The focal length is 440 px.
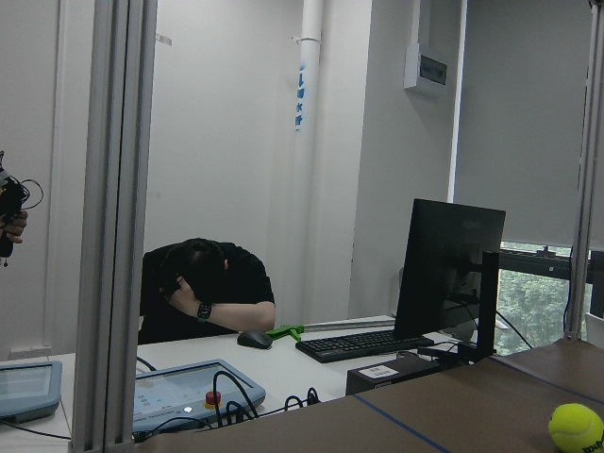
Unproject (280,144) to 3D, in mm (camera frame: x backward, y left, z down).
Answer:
(-2724, 132, -519)

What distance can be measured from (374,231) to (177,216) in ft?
3.58

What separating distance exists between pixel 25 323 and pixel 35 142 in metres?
0.86

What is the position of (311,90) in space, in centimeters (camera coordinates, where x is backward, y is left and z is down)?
(-256.6, -5.8, -81.0)

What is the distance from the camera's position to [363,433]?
0.62 meters

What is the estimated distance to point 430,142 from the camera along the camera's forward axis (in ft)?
8.71

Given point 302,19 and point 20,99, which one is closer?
point 20,99

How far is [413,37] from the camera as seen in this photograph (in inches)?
98.36

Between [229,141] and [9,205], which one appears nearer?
[9,205]

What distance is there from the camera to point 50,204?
6.902 ft

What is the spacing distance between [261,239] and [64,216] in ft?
3.55

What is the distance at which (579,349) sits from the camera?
1100 millimetres

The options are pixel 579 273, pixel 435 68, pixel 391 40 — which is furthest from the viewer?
pixel 435 68

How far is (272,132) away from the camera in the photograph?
2695 millimetres

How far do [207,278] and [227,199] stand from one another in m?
1.24

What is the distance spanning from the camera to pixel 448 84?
2.71 meters

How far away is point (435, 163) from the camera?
268.8 cm

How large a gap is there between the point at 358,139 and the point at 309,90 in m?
0.46

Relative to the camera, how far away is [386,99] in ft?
7.98

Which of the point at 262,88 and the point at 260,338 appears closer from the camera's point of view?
the point at 260,338

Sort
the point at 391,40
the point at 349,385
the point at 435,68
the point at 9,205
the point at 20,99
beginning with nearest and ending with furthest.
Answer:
1. the point at 349,385
2. the point at 9,205
3. the point at 20,99
4. the point at 391,40
5. the point at 435,68

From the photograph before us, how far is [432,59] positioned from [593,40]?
1.48 metres

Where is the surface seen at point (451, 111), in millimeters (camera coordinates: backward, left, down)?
(-2745, -937, -730)
